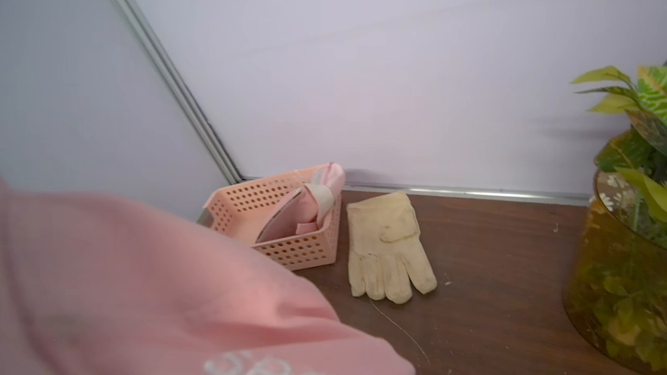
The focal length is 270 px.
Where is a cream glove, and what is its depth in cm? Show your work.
Position in the image: (384, 248)
Edge pixels: (348, 261), (420, 242)
Size in pixels = √((420 - 348)² + (261 - 242)²) = 74 px
True size ≈ 13.0 cm
Depth = focal length · true size / size in pixels = 270 · 13.0 / 74 = 47.4 cm
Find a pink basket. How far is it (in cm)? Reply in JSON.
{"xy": [240, 221], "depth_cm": 65.7}
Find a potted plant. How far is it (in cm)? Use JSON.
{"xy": [663, 251], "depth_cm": 21.1}
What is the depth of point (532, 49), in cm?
36.2
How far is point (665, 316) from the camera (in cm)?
23.0
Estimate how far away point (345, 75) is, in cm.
49.9
